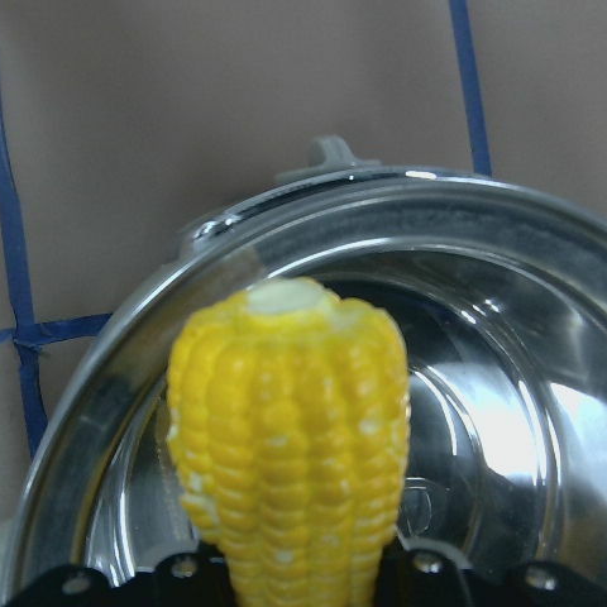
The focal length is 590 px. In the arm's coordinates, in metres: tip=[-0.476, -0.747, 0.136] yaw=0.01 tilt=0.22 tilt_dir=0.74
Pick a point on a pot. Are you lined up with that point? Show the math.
Pot: at (546, 368)
Where the gripper would land: (291, 516)
Offset right in the picture ≈ 0.120 m
Offset up in the picture ≈ 0.033 m
Picture right, in the arm's axes = (cos(yaw), sin(yaw)) = (cos(0.01), sin(0.01)) = (1.000, 0.010)
Picture up, in the arm's axes = (-sin(yaw), cos(yaw)) = (-0.010, 1.000)
Move = offset right × picture right + offset up × picture up = 0.120 × (1.000, 0.010) + 0.033 × (-0.010, 1.000) = (0.120, 0.034) m
Goal = tip + move = (-0.476, -0.747) + (0.120, 0.034) = (-0.356, -0.713) m
Length of the move = √(0.120² + 0.034²) = 0.125 m
Lined up (within 0.02 m)? 0.125 ≥ 0.02, so no
